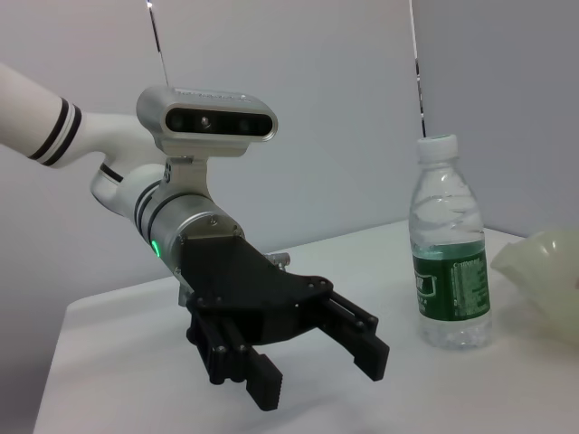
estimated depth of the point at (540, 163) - 26.7 inches.
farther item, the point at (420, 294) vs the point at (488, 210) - The point at (488, 210).
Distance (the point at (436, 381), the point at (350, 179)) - 20.1 inches.
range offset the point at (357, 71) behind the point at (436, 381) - 17.7 inches.
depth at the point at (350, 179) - 35.3 inches.
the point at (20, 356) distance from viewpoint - 31.5 inches.
